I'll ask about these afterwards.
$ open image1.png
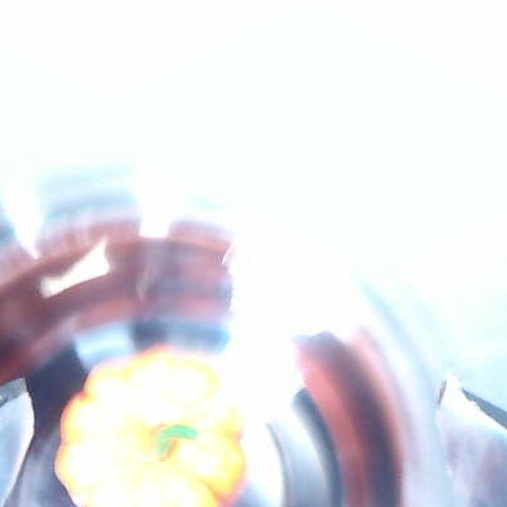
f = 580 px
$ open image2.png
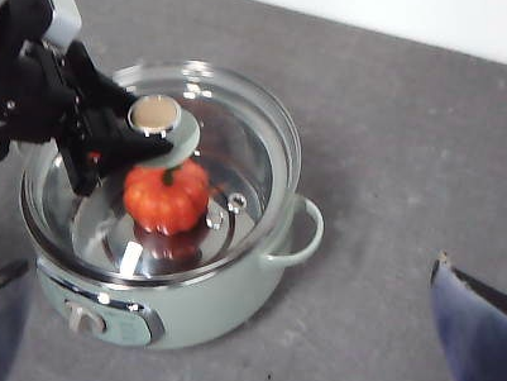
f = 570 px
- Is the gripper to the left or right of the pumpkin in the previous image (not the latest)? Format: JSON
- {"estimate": "right"}
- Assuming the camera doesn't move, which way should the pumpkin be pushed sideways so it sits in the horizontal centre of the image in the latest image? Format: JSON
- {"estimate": "right"}
